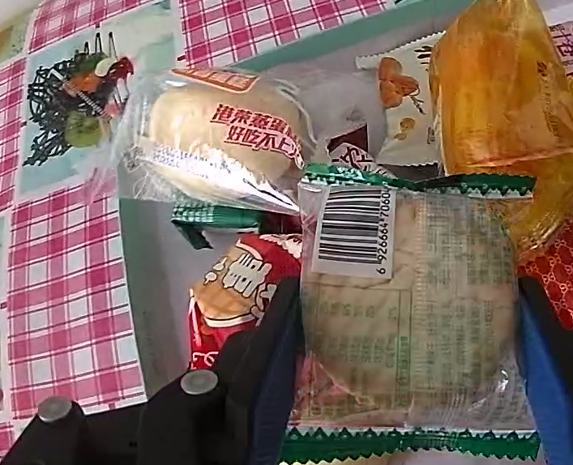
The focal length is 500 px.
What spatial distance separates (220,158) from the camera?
15.1 centimetres

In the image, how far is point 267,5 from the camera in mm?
285

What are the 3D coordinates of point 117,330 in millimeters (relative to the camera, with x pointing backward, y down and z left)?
(-218, 46, 79)

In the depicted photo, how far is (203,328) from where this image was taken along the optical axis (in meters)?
0.168

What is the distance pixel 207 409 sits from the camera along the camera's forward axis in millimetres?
79

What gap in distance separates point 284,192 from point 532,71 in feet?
0.292

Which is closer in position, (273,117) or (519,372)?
(519,372)

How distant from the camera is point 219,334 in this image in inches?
5.94

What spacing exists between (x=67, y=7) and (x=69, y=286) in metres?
0.223

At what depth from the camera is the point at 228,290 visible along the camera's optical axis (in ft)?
0.505

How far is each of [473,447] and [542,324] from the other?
0.118ft

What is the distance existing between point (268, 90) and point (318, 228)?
0.194 ft

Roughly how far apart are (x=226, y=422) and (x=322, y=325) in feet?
0.124

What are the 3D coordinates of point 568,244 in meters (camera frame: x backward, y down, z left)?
(-0.163, 0.007, -0.103)

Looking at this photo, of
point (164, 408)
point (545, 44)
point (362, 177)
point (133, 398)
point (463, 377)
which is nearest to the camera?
point (164, 408)

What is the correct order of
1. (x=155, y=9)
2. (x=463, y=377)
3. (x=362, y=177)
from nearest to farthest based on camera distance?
1. (x=463, y=377)
2. (x=362, y=177)
3. (x=155, y=9)

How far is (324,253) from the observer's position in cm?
11.5

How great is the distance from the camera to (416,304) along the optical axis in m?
0.107

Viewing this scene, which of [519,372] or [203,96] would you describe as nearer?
[519,372]

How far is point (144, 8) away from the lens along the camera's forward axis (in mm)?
308

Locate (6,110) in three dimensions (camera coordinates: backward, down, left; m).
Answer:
(-0.305, -0.075, 0.203)

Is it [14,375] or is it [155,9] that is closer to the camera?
[14,375]

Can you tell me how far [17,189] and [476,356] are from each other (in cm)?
27.6
